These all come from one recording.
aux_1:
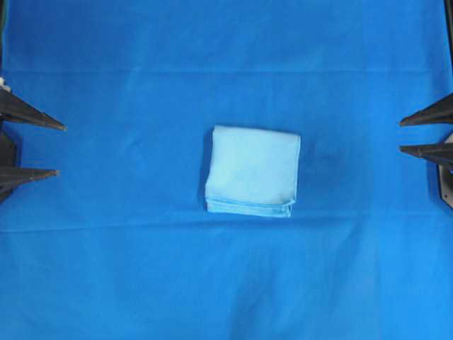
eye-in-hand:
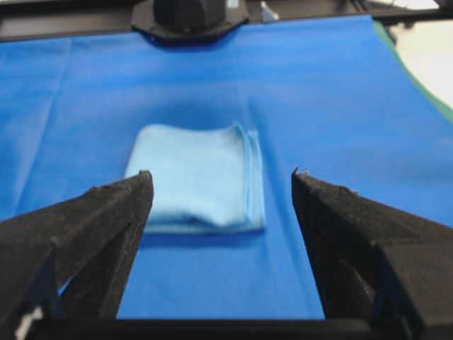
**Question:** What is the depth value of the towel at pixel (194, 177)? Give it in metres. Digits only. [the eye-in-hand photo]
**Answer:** 0.495

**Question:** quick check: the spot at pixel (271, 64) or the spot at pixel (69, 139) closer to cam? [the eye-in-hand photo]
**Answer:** spot at pixel (69, 139)

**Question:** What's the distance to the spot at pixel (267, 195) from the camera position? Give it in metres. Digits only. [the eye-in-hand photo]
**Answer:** 0.473

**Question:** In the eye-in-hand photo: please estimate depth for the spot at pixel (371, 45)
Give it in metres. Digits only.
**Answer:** 0.722

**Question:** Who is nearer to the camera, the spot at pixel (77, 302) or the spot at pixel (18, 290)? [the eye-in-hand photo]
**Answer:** spot at pixel (18, 290)

